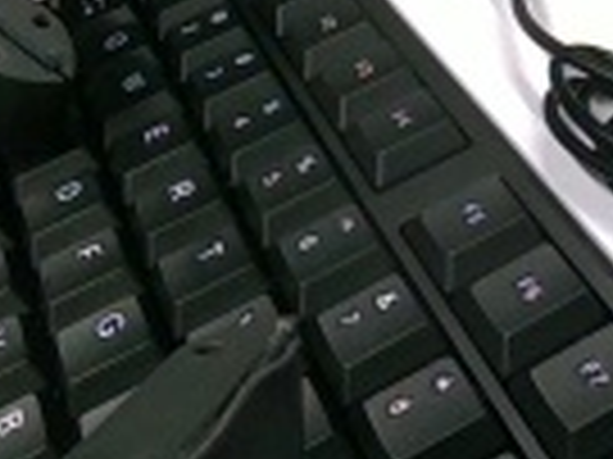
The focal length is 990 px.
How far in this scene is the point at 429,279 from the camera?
0.156m

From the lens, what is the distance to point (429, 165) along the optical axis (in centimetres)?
17.5

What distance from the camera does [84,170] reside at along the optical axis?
0.201 meters

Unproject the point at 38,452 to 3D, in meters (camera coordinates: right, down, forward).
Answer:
(-0.038, 0.033, 0.157)

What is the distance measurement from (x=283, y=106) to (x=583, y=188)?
59mm

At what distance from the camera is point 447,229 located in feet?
0.514

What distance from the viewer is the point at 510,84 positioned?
212 millimetres

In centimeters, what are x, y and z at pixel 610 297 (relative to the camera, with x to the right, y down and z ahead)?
(4.4, 1.0, 14.0)

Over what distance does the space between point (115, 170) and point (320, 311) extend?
0.199 feet

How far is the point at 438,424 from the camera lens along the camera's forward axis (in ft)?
0.435

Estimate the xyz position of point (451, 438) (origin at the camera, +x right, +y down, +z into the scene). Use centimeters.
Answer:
(1.9, 2.8, 13.1)

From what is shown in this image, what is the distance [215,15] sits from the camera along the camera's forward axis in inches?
8.83

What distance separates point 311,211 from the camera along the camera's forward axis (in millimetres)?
172

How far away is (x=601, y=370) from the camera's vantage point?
0.128 m
